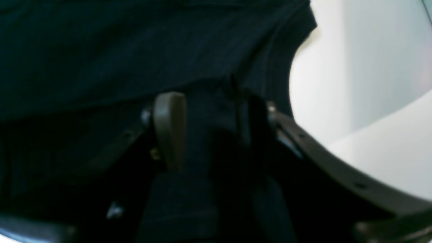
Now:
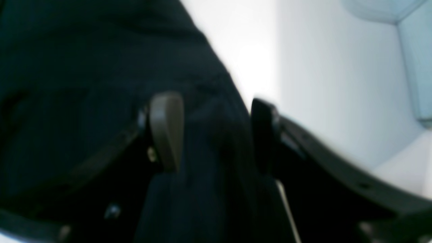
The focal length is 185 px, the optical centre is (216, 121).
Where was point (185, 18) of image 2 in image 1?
out of view
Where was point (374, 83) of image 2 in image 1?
[426, 24]
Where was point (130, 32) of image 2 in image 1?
out of view
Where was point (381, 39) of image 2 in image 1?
out of view
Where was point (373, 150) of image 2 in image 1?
[430, 78]
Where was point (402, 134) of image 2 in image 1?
out of view
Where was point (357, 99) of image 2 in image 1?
[413, 35]
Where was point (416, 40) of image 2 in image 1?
out of view
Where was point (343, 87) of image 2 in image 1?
[399, 25]
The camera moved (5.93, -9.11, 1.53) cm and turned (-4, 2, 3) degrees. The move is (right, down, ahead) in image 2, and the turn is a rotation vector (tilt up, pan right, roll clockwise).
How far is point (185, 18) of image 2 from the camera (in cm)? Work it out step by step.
In image 1: out of view, so can't triangulate
Estimated depth ~ 16.7 cm
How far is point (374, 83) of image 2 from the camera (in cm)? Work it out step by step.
In image 1: (426, 24)
Lens distortion: too large to triangulate
Estimated depth ~ 17.5 cm
